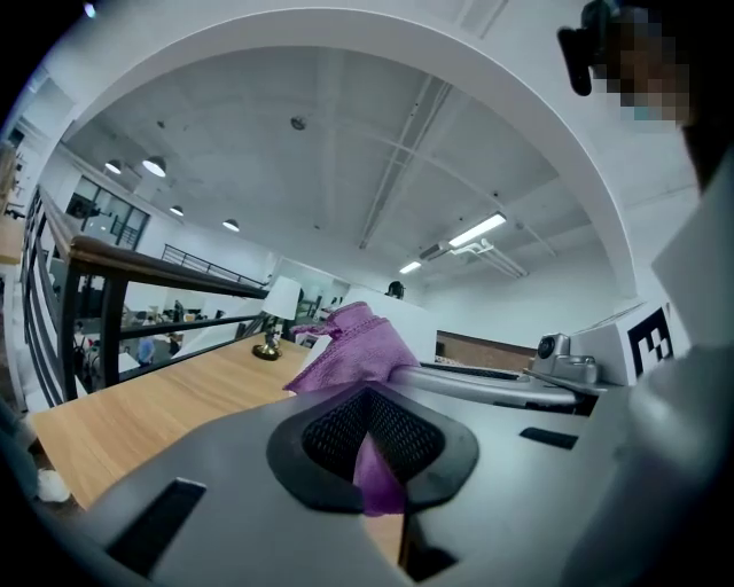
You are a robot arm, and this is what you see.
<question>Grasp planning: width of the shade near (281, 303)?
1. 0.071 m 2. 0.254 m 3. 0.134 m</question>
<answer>3</answer>
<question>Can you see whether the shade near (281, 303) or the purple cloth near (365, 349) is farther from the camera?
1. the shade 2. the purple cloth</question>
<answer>1</answer>
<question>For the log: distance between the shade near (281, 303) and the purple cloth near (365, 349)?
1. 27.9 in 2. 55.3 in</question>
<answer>1</answer>
